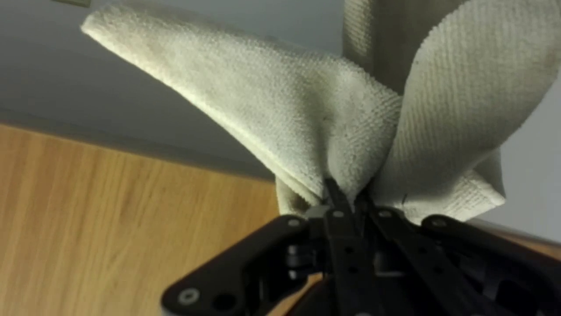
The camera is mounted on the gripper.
Query: If I'm looking through this camera, how far away is point (63, 255)?
1) 191 mm 2) 288 mm 3) 127 mm
Result: 1
Query: point (3, 250) vs point (399, 71), which is further away
1) point (3, 250) 2) point (399, 71)
Result: 1
Query: Is point (162, 204) less than 100 mm from the camera?
1) No 2) Yes
Result: 1
Query: How much distance separates the camera from point (434, 291)?
1) 24 mm 2) 79 mm 3) 44 mm
Result: 2
Query: Is it the case that point (435, 204) is closer to the camera than point (126, 126)?
1) No 2) Yes
Result: 2
